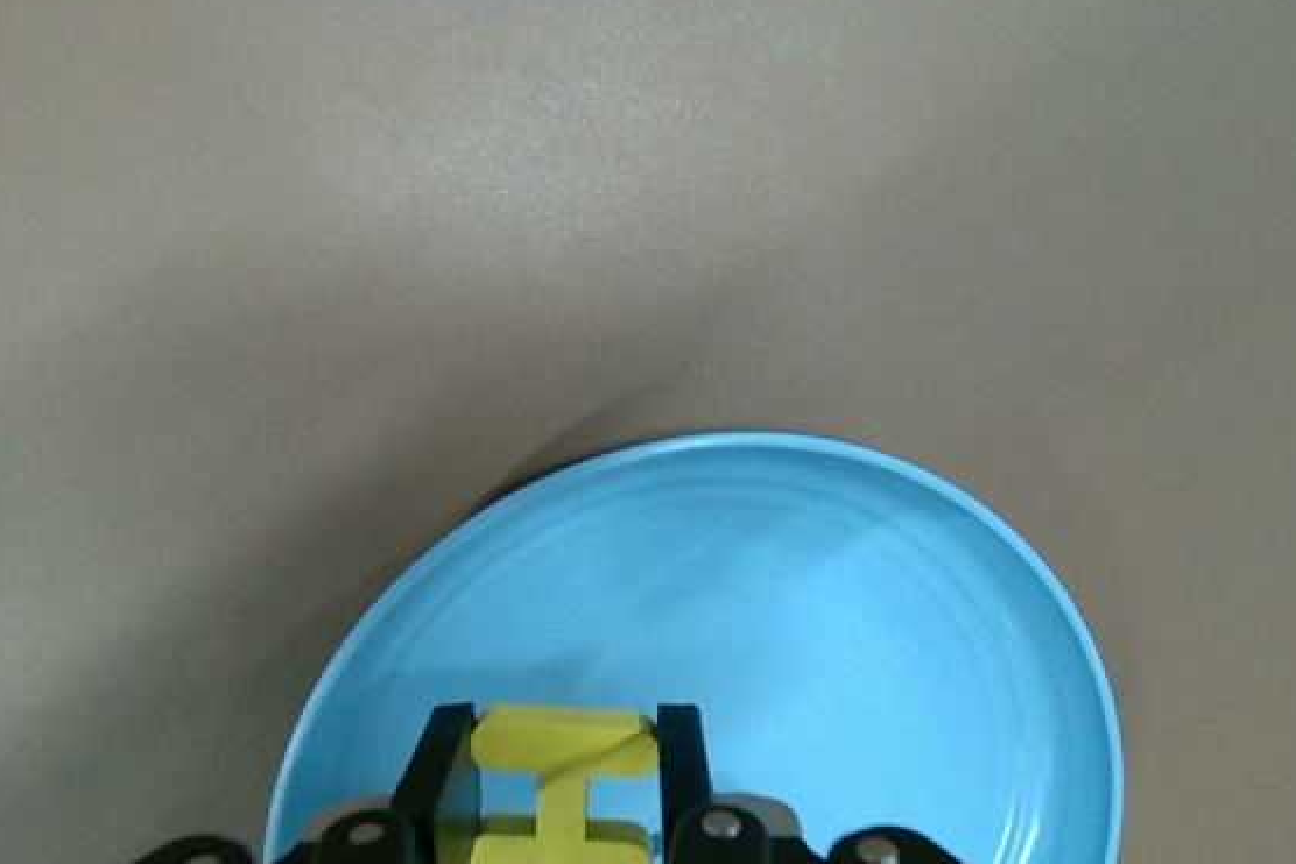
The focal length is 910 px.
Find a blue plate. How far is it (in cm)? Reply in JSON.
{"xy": [886, 662], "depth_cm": 22.2}
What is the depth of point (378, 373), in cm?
19.9
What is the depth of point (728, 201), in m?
0.205
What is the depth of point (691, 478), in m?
0.202
